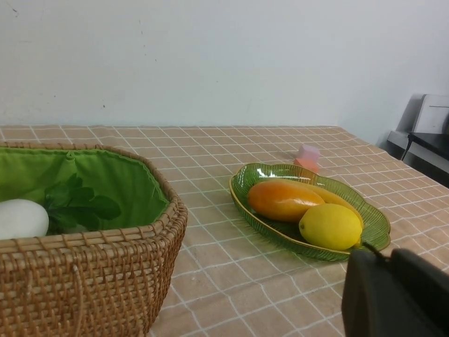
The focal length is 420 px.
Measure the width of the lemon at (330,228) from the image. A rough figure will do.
Roughly 8 cm.
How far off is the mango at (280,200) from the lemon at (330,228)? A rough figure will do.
9 cm
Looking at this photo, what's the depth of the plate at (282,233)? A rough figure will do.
I'd estimate 61 cm.
